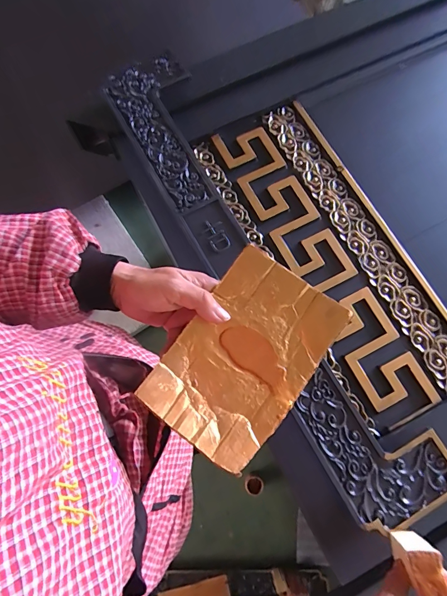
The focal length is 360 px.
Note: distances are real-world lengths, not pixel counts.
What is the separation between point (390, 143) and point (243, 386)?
574 millimetres

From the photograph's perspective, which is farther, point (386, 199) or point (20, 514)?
point (386, 199)

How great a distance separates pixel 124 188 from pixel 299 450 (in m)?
1.034

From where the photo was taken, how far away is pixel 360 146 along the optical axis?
2.117 feet

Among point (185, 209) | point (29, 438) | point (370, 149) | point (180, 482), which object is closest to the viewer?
point (29, 438)

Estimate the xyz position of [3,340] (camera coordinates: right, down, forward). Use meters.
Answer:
(-0.154, 0.030, 0.247)

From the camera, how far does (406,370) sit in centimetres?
52.2

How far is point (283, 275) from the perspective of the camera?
319 millimetres

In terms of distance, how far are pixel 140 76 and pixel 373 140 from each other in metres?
0.422

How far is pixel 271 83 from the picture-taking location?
2.056 feet

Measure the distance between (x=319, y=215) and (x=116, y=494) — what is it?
19.58 inches

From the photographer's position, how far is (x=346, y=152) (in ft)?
2.103

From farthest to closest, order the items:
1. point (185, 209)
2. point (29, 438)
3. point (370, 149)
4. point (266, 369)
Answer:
point (370, 149) → point (185, 209) → point (266, 369) → point (29, 438)

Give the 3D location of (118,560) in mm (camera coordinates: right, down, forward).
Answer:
(-69, 172, 234)

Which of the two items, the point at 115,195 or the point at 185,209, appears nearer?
the point at 185,209

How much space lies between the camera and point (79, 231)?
0.324 meters

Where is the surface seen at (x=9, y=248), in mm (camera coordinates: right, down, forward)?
(-185, -42, 305)

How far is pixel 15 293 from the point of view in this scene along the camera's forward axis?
0.305 meters

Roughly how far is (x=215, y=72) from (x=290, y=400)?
1.791 feet

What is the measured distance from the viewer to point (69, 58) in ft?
2.574

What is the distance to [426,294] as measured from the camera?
0.559 m

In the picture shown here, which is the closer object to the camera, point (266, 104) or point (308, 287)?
point (308, 287)

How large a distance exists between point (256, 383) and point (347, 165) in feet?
1.586
